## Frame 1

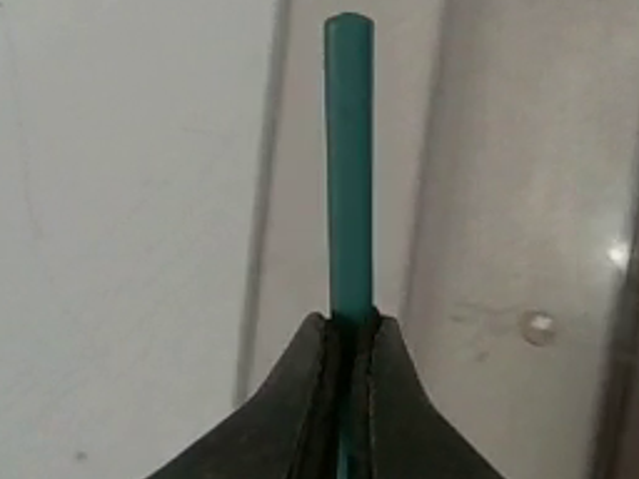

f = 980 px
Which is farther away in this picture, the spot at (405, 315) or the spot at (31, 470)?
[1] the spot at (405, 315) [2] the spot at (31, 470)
2
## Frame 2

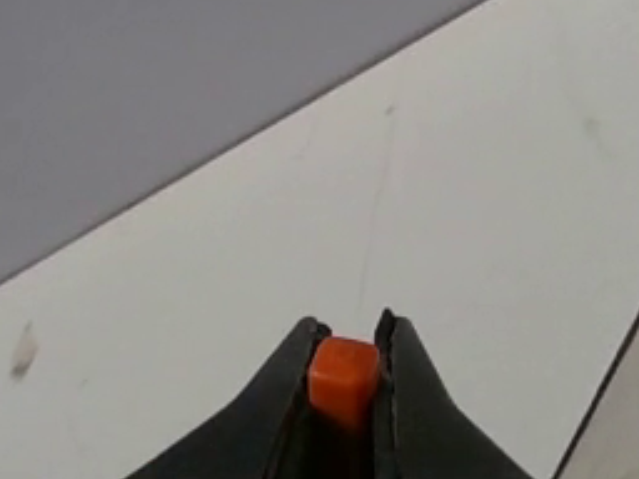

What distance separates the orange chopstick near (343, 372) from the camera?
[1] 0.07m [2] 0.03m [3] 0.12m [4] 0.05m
3
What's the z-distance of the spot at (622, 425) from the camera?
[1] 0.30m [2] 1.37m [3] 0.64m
1
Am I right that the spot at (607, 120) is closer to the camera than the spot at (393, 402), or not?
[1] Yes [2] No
2
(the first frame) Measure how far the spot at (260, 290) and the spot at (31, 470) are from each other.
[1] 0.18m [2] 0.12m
2
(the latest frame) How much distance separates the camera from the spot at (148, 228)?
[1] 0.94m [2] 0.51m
2
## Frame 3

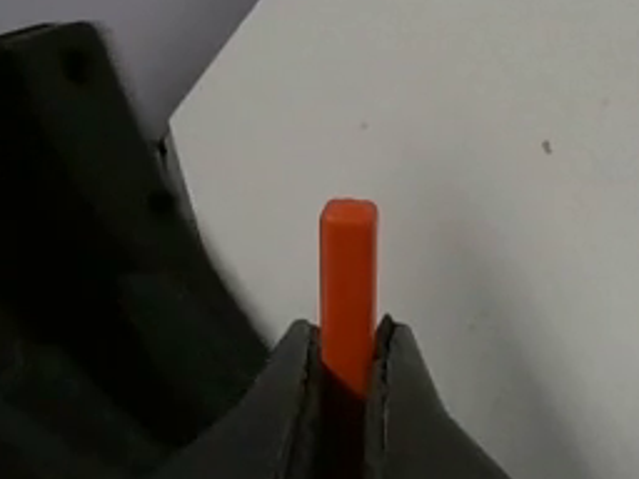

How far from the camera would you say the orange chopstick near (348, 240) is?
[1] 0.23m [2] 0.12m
2
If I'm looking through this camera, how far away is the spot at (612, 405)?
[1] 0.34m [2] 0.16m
1
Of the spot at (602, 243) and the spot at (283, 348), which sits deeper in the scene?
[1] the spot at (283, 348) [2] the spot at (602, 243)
2
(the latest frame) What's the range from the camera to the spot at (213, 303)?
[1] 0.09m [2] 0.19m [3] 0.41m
2
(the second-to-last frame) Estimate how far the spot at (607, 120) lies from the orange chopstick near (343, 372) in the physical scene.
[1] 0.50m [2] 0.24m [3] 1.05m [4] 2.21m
2
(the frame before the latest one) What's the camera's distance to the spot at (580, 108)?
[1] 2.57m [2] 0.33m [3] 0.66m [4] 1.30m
2
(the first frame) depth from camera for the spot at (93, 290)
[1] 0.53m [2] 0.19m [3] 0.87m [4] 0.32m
4
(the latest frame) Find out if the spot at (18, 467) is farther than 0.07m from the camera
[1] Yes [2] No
1
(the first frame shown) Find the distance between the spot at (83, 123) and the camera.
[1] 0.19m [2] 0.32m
2
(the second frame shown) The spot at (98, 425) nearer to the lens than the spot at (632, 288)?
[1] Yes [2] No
2
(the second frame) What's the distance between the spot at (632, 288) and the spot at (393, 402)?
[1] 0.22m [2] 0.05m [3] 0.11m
1
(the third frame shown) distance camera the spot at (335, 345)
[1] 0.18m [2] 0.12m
2
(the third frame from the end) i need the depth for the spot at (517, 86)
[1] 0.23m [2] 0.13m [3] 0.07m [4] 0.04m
1
